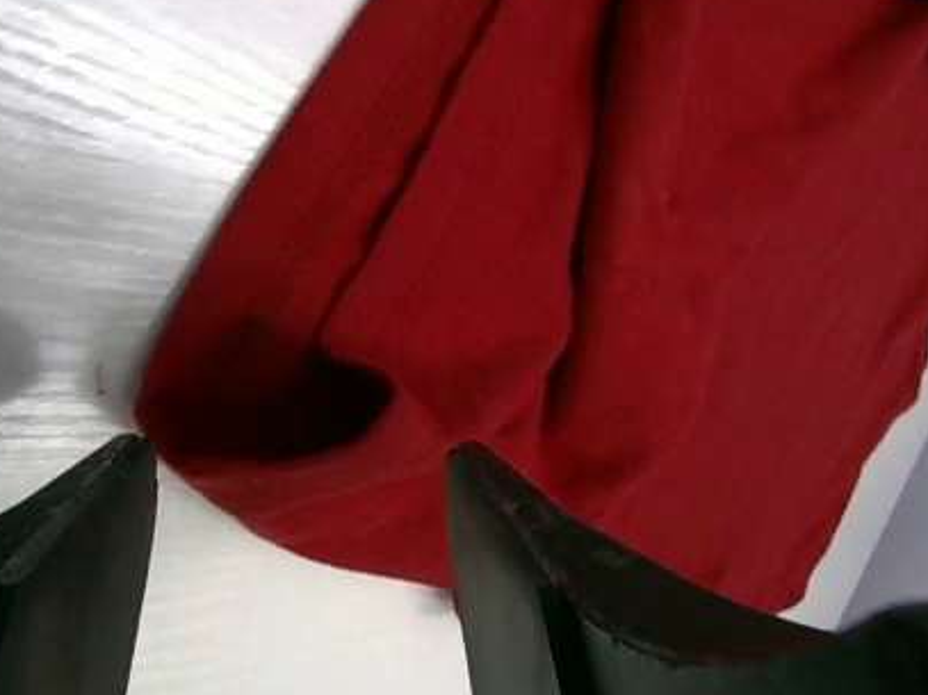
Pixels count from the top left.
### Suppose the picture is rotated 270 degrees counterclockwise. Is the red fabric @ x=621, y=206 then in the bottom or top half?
bottom

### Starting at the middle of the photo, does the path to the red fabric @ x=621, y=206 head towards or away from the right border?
towards

